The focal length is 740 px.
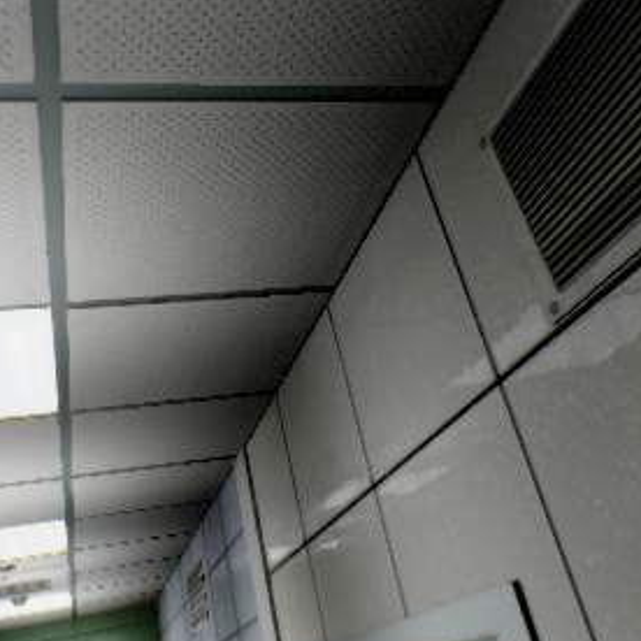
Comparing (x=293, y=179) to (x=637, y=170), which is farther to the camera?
(x=293, y=179)

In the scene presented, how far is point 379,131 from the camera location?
1.97m

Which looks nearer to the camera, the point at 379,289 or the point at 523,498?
the point at 523,498

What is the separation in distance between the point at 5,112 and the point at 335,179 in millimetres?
926

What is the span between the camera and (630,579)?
1.50 meters

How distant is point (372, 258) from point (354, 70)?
32.5 inches

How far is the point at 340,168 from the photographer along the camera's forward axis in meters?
2.08

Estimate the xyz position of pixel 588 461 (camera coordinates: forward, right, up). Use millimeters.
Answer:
(1570, 527, -272)

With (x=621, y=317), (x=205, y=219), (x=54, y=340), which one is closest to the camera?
(x=621, y=317)

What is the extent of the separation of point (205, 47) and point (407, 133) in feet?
2.18

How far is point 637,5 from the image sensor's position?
1.30 meters

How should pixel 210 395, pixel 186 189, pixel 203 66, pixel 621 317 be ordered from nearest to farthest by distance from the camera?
pixel 621 317 → pixel 203 66 → pixel 186 189 → pixel 210 395

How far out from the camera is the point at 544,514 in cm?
173

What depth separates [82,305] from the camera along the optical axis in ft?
8.10

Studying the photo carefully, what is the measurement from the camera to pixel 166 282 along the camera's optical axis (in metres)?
2.43

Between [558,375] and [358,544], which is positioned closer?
[558,375]

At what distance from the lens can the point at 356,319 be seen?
2634mm

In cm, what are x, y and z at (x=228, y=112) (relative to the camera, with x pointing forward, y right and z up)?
(176, -23, 51)

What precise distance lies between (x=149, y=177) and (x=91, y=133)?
0.77 feet

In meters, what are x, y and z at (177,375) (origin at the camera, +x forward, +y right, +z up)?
(3.16, -0.62, -0.22)

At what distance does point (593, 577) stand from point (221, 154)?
4.18 feet

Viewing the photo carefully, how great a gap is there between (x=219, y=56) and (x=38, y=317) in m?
1.26

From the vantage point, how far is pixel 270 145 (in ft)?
6.28
